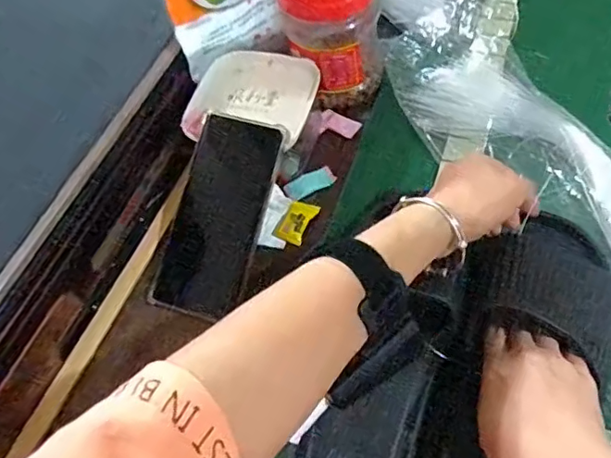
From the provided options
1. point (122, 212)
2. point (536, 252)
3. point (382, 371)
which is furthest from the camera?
point (122, 212)

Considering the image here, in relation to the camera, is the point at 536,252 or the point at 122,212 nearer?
the point at 536,252

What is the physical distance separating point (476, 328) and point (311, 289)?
0.541ft

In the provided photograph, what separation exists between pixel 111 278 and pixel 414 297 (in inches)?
10.72

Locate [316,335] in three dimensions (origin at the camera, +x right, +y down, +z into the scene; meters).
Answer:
(0.007, 0.052, 0.274)

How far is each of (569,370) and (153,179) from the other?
37.4 centimetres

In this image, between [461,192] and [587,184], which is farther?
[587,184]

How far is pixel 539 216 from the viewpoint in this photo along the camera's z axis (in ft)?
1.417

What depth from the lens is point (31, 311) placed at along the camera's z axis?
1.387 ft

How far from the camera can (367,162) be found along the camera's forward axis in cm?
51.4

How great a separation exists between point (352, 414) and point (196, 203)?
21.6cm

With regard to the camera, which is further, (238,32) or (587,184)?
(238,32)

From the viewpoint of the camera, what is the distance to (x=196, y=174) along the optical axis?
0.474 m

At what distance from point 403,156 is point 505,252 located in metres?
0.143

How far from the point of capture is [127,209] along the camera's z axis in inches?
19.16

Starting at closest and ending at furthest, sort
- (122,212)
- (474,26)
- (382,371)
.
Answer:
(382,371) → (122,212) → (474,26)

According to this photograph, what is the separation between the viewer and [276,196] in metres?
0.504

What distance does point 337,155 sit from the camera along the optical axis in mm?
524

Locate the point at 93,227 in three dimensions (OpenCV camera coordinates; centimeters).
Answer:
(-16.1, -0.4, 45.6)

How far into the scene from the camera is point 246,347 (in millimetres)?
255

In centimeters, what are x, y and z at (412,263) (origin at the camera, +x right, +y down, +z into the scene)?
(6.4, 2.0, 31.3)

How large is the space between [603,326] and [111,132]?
0.415 meters

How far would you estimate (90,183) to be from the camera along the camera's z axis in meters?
0.447
